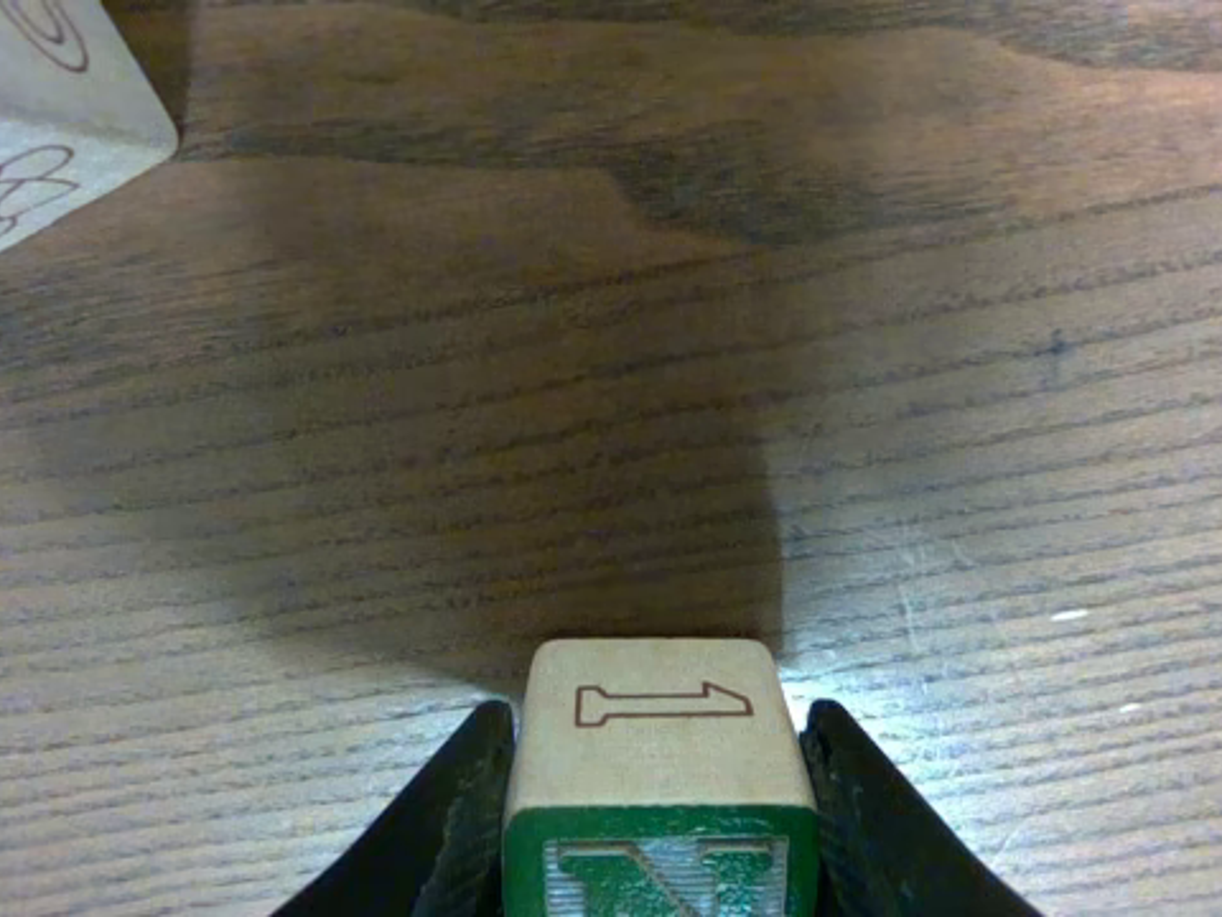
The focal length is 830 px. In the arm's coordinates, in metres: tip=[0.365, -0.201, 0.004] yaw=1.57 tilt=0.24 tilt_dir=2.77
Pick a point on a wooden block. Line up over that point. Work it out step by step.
Wooden block: at (658, 813)
Spot straight below the gripper: (636, 752)
Error right in the picture ≈ 0.001 m
Error up in the picture ≈ 0.006 m, ignoring height (the point only appears below the landing spot because of the viewpoint)
Picture right, in the arm's axes = (cos(yaw), sin(yaw)) = (cos(1.57), sin(1.57)) = (0.001, 1.000)
Picture up, in the arm's axes = (-sin(yaw), cos(yaw)) = (-1.000, 0.001)
Move = error right × picture right + error up × picture up = 0.001 × (0.001, 1.000) + 0.006 × (-1.000, 0.001) = (-0.006, 0.001) m
Goal = tip + move = (0.365, -0.201) + (-0.006, 0.001) = (0.359, -0.200) m
Length of the move = √((-0.006)² + 0.001²) = 0.006 m
Lined up to begin with (within 0.02 m)? 0.006 < 0.02, so yes
